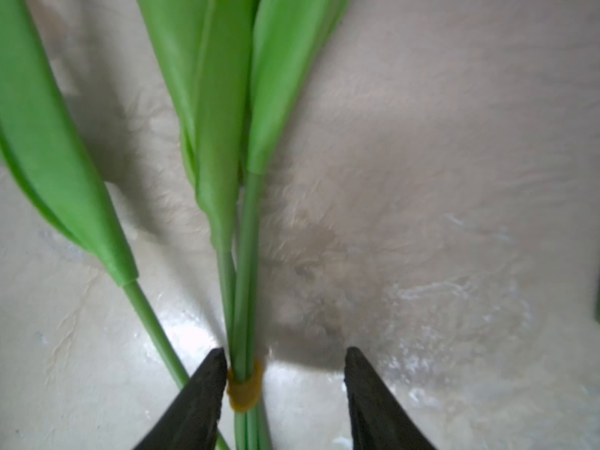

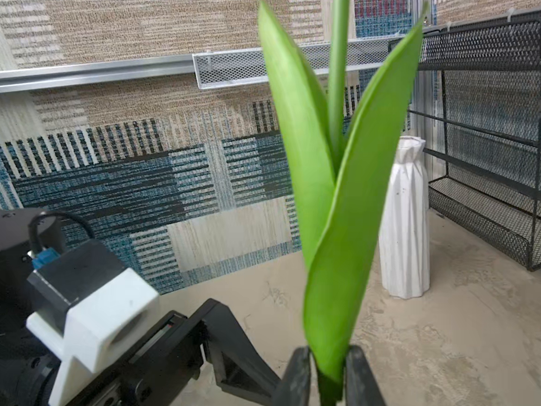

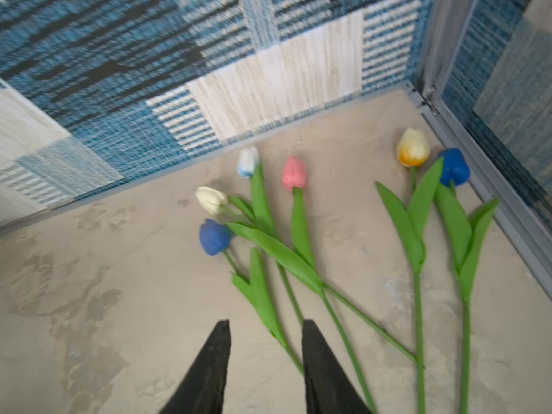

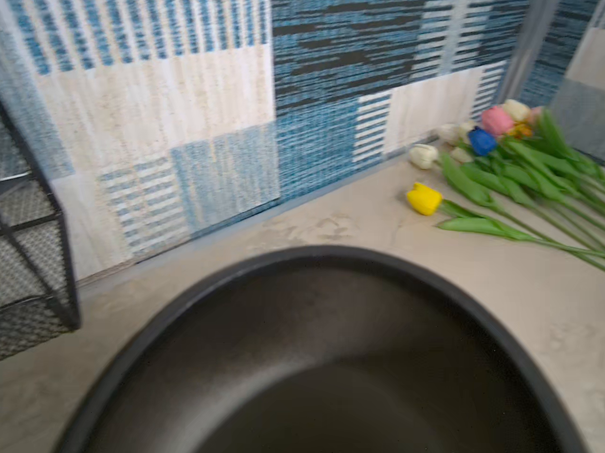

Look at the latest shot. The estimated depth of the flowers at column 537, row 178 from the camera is 44.0 cm.
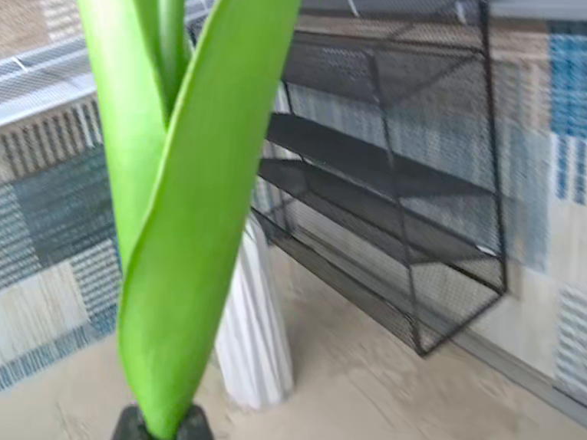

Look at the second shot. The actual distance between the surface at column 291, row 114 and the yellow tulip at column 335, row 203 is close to 2.6 cm.
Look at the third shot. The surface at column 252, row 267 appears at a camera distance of 27.6 cm.
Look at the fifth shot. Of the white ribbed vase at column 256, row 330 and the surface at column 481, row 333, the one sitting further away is the surface at column 481, row 333.
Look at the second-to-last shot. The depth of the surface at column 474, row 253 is 38.3 cm.
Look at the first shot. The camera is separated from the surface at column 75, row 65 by 9.2 cm.
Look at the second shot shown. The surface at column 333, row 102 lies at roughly 8.2 cm from the camera.
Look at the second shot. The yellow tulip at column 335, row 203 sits 7.7 cm from the camera.
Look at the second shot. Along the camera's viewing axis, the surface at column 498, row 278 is 47.8 cm out.
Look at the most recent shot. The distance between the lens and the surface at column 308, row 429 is 60.1 cm.
